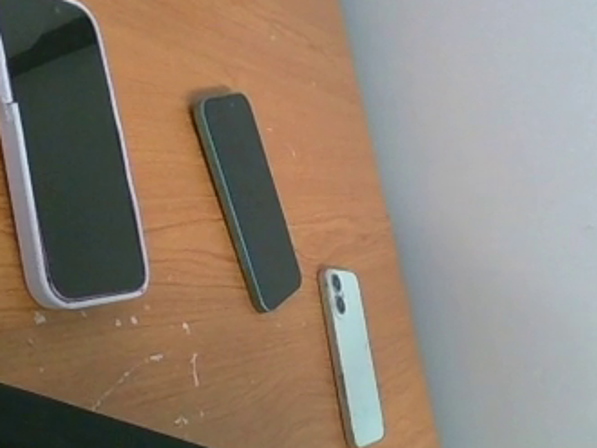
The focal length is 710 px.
I need the actual distance from point 523,233 to point 230,389, not the on-screen one. Use cm.
45.7
What's the distance from my viewpoint to point 530,109 (cm)?
77.3
quick q: point 230,389 farther from cam than point 523,233?
no
camera to point 284,369 distance pls
Use cm.
48.6
